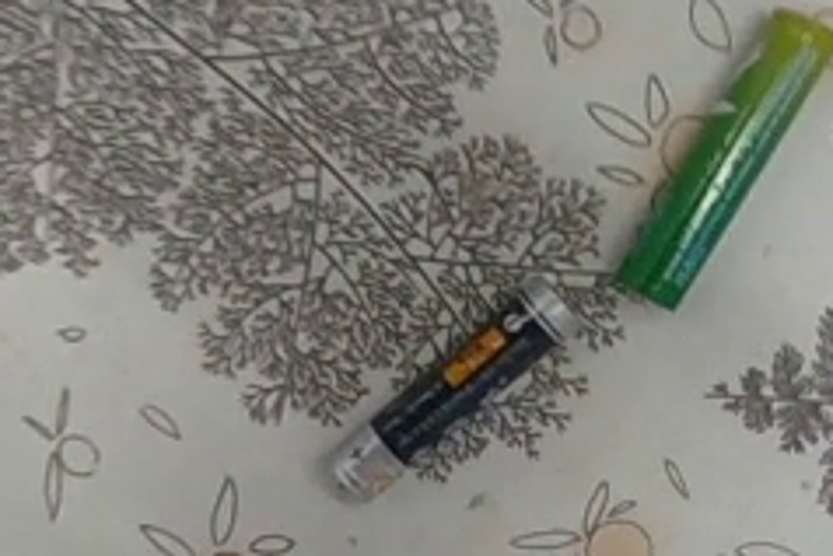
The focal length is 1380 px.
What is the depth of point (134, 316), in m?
0.21
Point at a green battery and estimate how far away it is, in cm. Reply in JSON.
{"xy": [761, 103], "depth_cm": 18.5}
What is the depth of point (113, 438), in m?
0.22
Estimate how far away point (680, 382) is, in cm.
20.3
